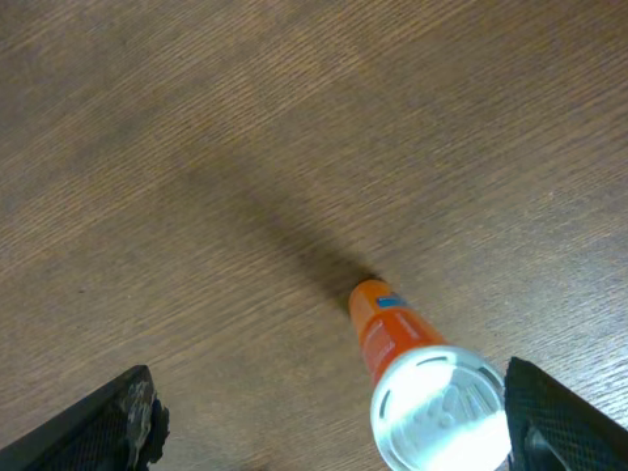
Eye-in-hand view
In terms of distance to the camera, which is greater: point (312, 96) or the tube at (414, 366)?

Point (312, 96).

How far does point (134, 304) lie from the point of view of this shot?

25.4 cm.

Let me check the distance from the tube at (414, 366) to point (370, 41).

18.8 cm.

